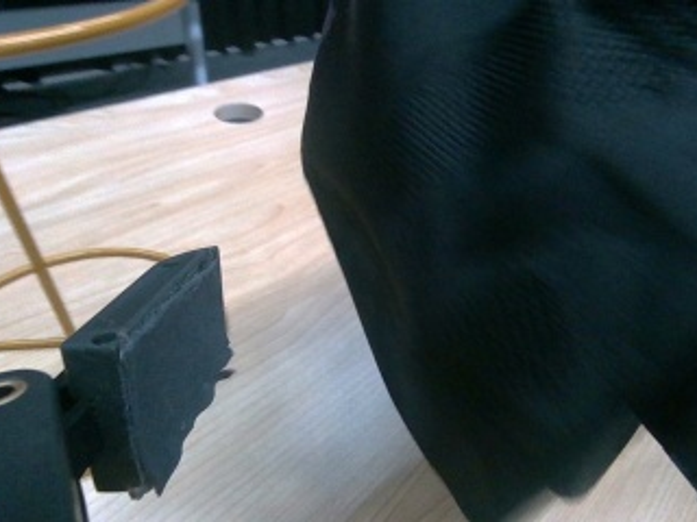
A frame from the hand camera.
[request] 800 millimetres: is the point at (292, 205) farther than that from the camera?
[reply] No
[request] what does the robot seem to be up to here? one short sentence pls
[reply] It seems to be handling a piece of dark fabric over a table.
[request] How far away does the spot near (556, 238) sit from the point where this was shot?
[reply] Roughly 90 millimetres.
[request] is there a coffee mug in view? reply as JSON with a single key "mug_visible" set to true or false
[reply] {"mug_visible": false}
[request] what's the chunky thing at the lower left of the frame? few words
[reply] a worn black gripper finger
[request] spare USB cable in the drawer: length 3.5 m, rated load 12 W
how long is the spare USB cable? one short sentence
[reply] The spare USB cable is 3.5 m long.
